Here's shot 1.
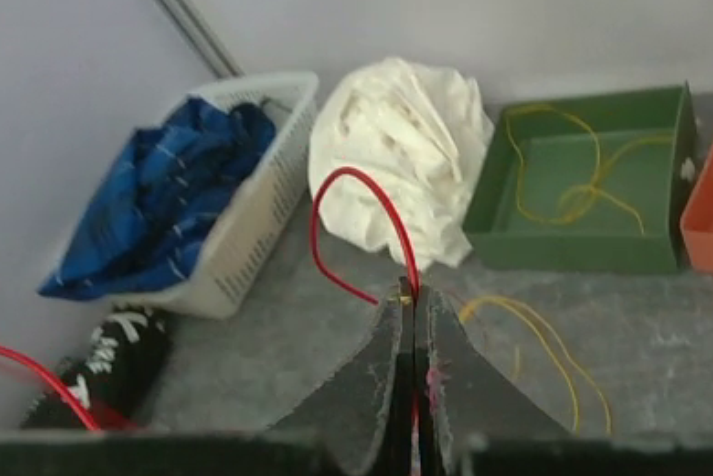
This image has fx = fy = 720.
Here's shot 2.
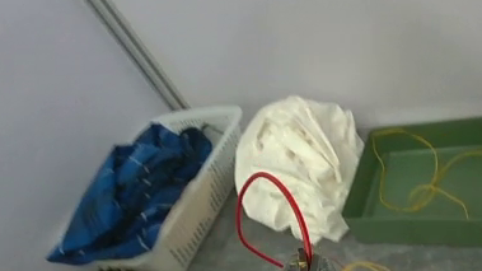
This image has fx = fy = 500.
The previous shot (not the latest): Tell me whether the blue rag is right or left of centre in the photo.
left
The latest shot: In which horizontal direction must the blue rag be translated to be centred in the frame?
right
